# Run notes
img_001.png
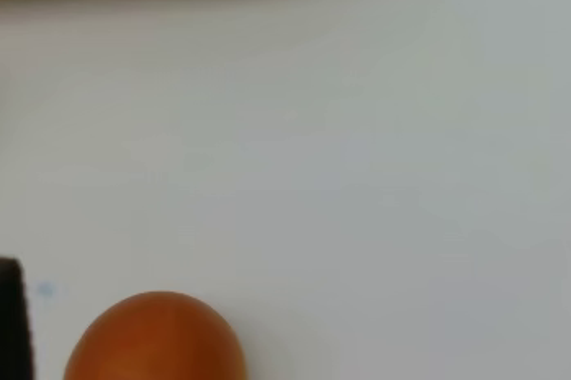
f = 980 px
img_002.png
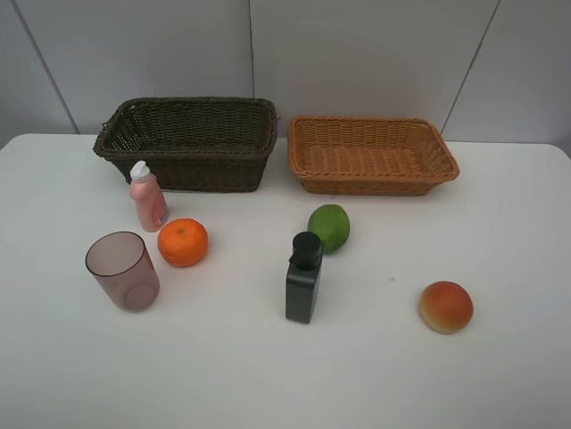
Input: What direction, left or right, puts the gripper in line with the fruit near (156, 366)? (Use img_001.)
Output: Left.
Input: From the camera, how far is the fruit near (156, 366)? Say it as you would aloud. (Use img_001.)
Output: Thirty-four centimetres.
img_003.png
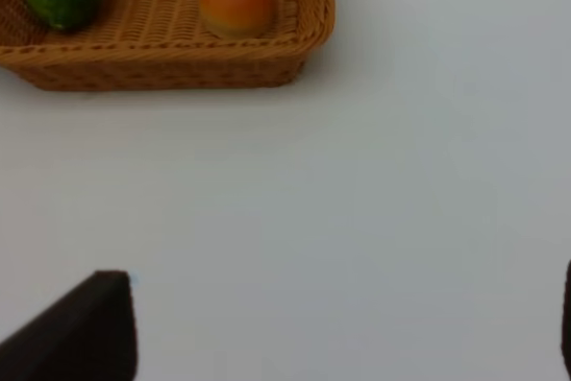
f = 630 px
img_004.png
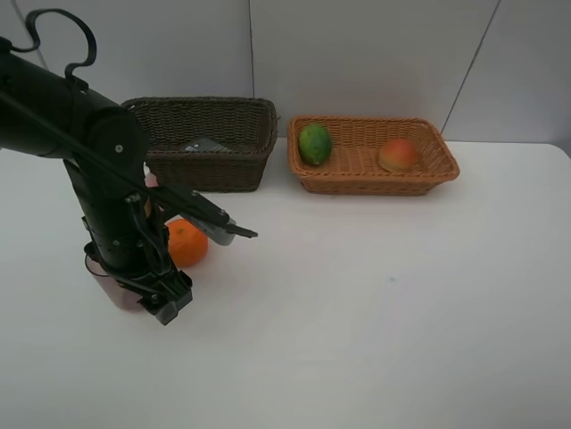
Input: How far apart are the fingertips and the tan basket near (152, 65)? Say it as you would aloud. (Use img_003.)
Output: Forty-two centimetres.
